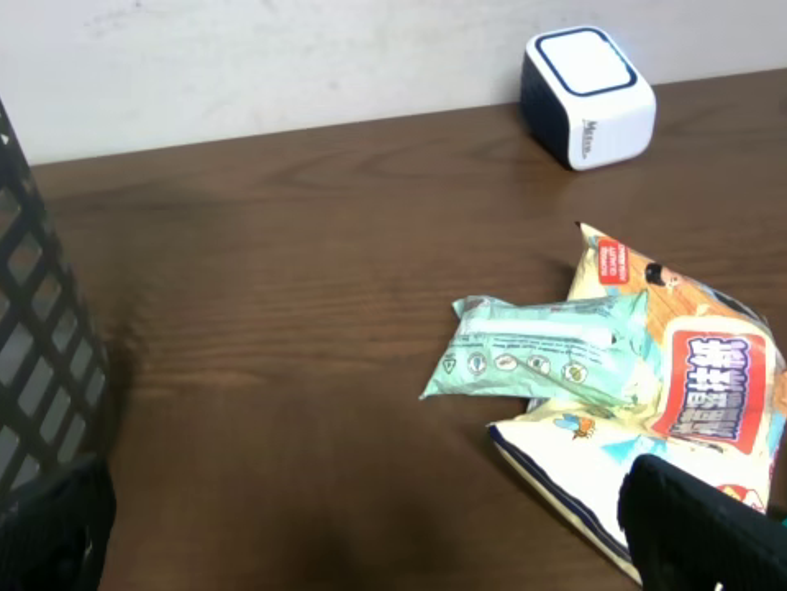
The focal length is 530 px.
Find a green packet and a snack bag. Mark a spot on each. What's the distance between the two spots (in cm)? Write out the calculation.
Green packet: at (561, 350), depth ≈ 28.3 cm
Snack bag: at (707, 426), depth ≈ 25.5 cm
Gap across the image ≈ 7.0 cm
Depth gap = 28.3 - 25.5 = 2.8 cm
Distance = √(gap across the image² + depth gap²) = √(7.0² + 2.8²) = 7.5 cm
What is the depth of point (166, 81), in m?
0.552
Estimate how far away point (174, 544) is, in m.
0.277
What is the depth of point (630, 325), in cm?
28.1
